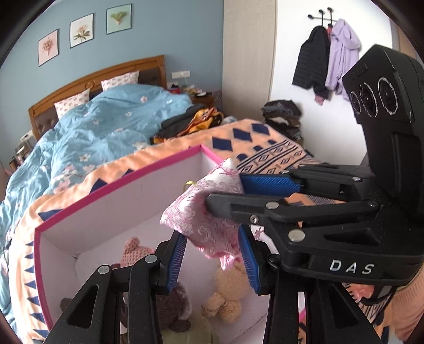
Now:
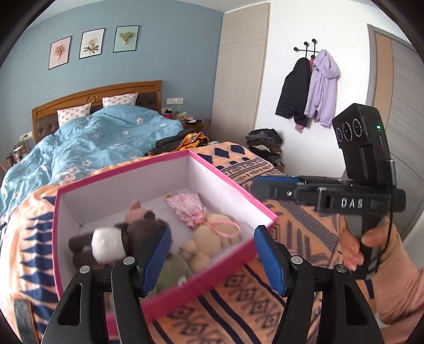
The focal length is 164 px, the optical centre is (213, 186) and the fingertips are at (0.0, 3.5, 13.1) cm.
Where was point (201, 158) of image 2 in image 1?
[216, 157]
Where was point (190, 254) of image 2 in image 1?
[217, 310]
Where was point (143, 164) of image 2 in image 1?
[143, 174]
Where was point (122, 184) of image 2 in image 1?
[118, 202]
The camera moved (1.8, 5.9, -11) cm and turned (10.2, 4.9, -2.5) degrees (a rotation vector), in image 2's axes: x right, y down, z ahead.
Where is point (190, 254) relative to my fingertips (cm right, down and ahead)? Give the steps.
Same point in image 1: (217, 310)
Lens distortion: too large to triangulate
Depth ≈ 23.5 cm
Right of the camera ≈ -3.5 cm
Down from the camera ≈ 10.4 cm
From the fingertips = (right, down, depth) − fingertips = (-3.5, 10.4, 23.5) − (0.0, 3.5, 13.1) = (-3.5, 6.9, 10.4) cm
Would the fingertips close on that exact spot? no
